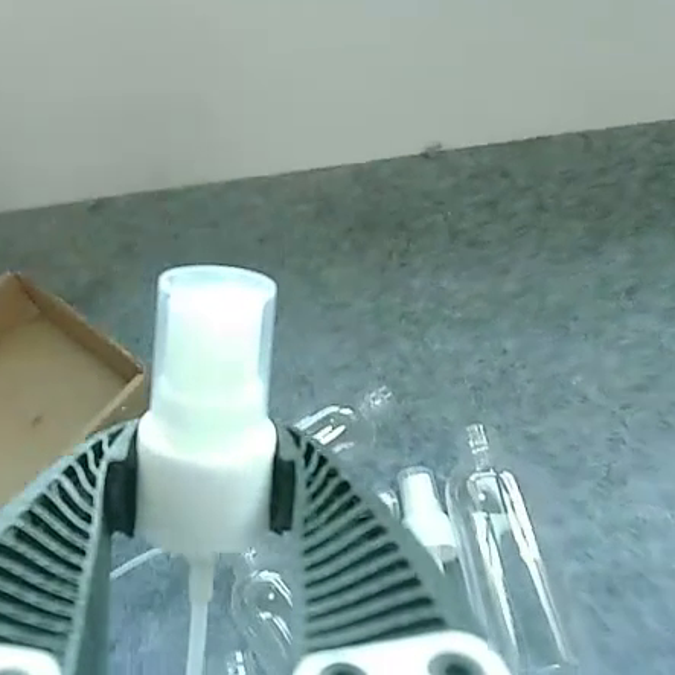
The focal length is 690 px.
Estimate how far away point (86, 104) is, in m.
0.49
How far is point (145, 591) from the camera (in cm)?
35.3
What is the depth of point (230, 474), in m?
0.11
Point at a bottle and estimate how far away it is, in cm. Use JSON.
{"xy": [505, 576], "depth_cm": 31.2}
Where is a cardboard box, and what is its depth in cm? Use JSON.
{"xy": [11, 384], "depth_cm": 46.4}
